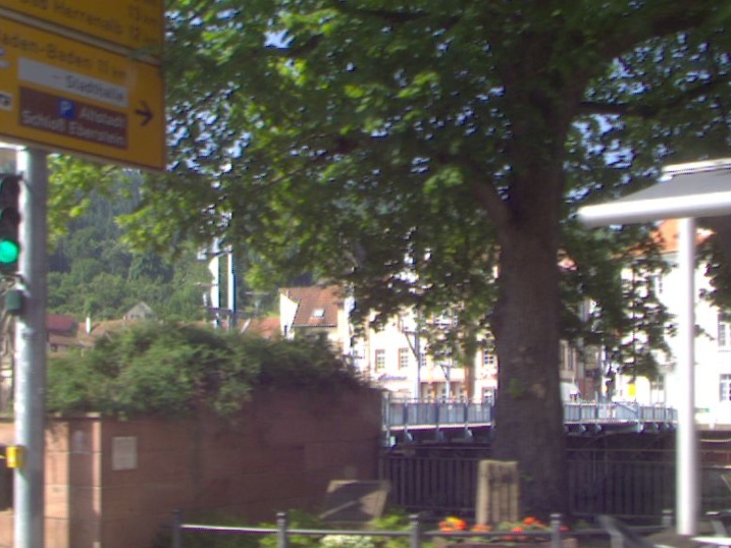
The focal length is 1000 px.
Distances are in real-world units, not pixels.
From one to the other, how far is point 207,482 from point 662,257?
22.2 feet

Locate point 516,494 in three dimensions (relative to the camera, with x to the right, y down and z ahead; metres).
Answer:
(1.43, 2.02, 9.45)

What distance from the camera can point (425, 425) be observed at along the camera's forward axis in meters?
33.8

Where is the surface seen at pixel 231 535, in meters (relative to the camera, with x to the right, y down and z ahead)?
(-1.36, 2.54, 9.89)

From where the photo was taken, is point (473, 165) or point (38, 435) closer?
point (38, 435)

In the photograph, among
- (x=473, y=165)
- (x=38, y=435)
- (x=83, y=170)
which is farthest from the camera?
(x=83, y=170)

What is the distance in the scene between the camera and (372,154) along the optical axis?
10289 mm

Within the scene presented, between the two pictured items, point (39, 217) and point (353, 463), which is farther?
point (353, 463)

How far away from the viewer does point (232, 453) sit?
10.7m

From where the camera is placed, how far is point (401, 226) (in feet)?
41.5

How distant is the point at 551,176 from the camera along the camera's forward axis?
11.3m

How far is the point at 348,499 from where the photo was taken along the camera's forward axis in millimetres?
9855

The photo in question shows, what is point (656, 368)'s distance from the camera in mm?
13185

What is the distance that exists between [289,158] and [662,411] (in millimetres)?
51001

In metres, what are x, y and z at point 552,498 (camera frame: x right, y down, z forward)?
(1.97, 2.30, 10.58)

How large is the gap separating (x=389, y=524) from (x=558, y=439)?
242 centimetres

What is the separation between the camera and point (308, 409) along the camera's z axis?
1137cm

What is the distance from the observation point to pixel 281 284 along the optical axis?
48.8ft

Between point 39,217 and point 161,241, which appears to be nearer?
point 39,217

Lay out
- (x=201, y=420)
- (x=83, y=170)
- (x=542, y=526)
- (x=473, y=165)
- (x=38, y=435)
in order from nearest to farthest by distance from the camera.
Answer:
(x=38, y=435) < (x=542, y=526) < (x=201, y=420) < (x=473, y=165) < (x=83, y=170)

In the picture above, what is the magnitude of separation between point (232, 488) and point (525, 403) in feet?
10.8

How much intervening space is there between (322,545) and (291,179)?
17.0 ft

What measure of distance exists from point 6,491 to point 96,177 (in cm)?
402
